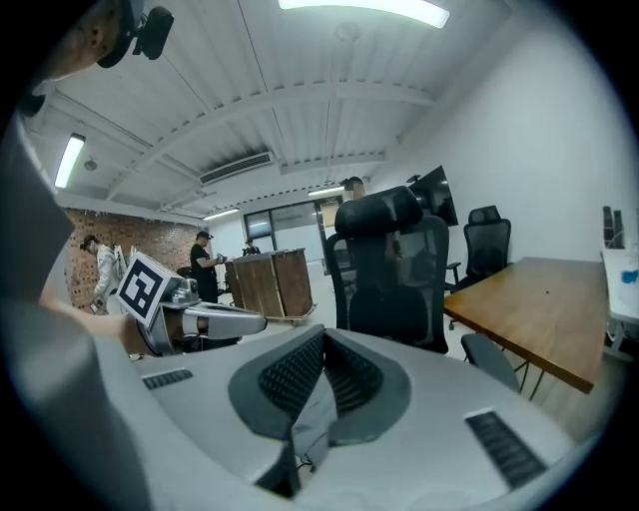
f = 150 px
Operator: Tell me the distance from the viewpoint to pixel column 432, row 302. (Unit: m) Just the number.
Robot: 0.441
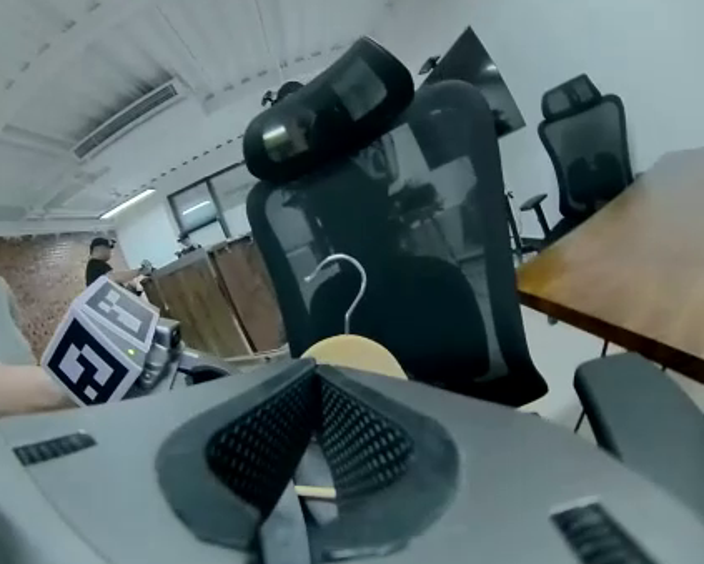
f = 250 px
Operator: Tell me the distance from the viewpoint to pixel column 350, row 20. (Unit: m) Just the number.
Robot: 1.788
